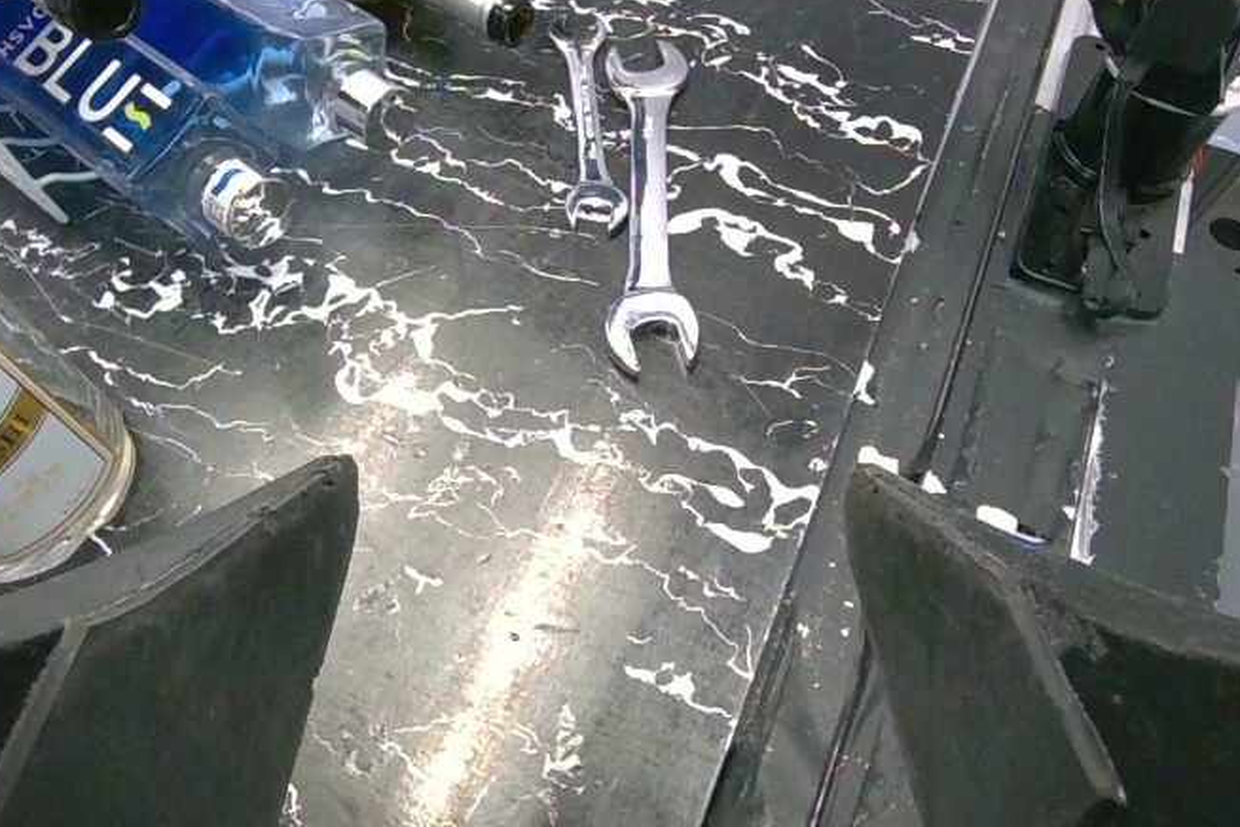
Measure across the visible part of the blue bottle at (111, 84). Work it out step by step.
Real size ≈ 5.7 cm
Edges: (67, 147), (140, 44)
Size in the image = √((140 - 67)² + (147 - 44)²) = 126 px
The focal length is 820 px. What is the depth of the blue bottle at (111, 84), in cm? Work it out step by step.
Distance = focal length · real size / size in the image = 820 · 5.7 / 126 = 37.1 cm
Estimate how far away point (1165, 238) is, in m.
0.41
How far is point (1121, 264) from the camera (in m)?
0.40
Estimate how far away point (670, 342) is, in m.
0.38
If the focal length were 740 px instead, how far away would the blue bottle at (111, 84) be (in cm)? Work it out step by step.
Distance = focal length · real size / size in the image = 740 · 5.7 / 126 = 33.5 cm
